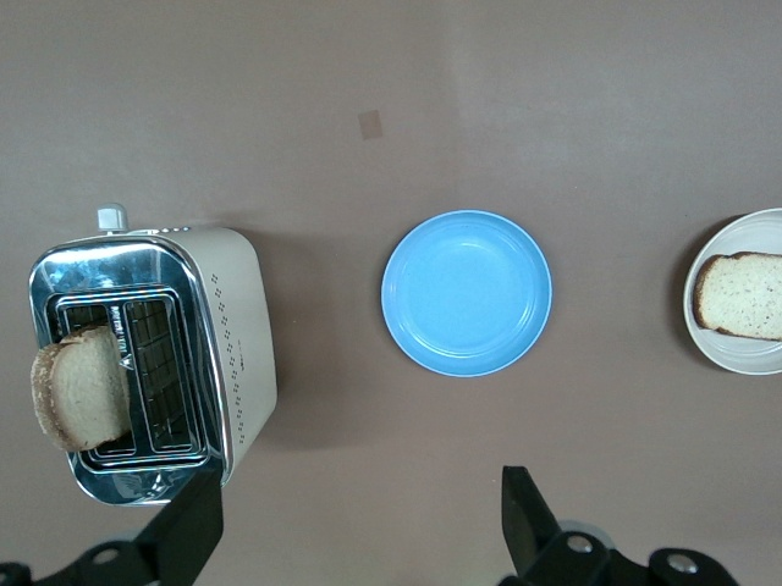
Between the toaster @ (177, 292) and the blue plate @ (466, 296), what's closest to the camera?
the toaster
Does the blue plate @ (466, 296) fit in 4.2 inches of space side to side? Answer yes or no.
no
